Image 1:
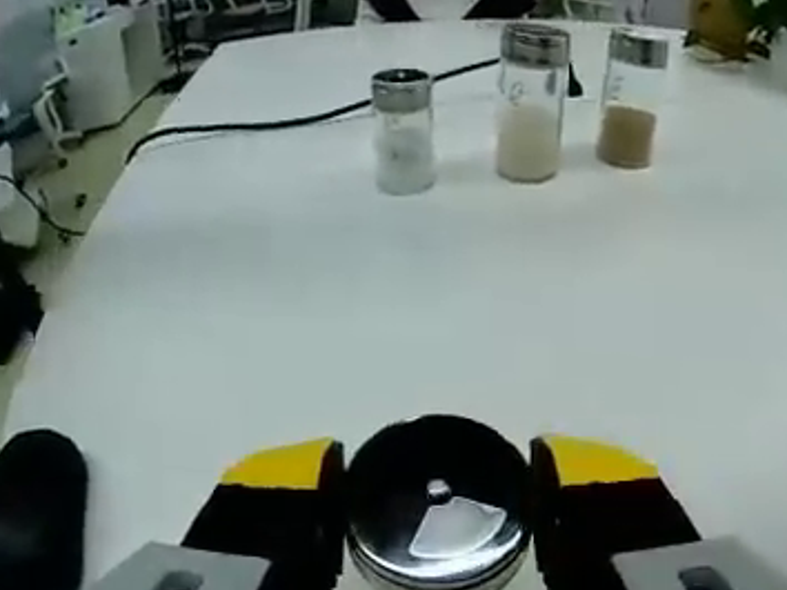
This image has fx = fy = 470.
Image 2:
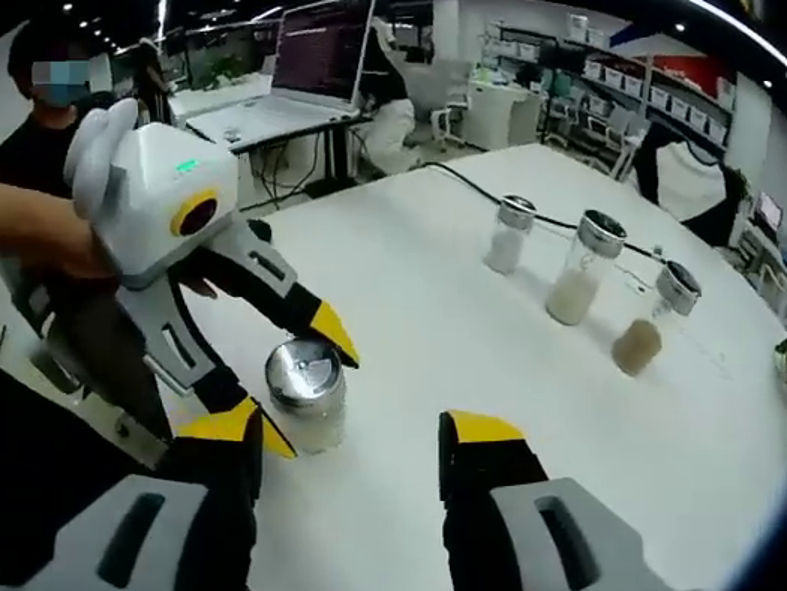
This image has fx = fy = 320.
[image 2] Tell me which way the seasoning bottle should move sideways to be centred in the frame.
Left

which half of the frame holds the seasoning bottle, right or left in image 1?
Right

